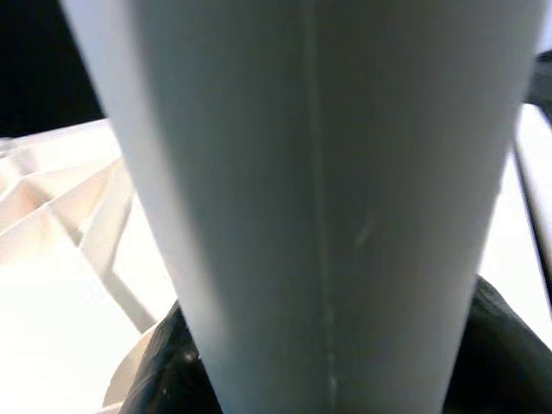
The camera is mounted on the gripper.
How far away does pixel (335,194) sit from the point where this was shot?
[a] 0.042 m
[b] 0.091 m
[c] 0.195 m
a

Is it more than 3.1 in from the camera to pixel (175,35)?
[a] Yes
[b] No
b

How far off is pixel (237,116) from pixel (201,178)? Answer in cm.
1.0 cm

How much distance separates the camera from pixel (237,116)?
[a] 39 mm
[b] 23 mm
a

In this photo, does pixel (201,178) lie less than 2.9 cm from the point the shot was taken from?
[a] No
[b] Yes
a

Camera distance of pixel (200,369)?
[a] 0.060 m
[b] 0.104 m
a

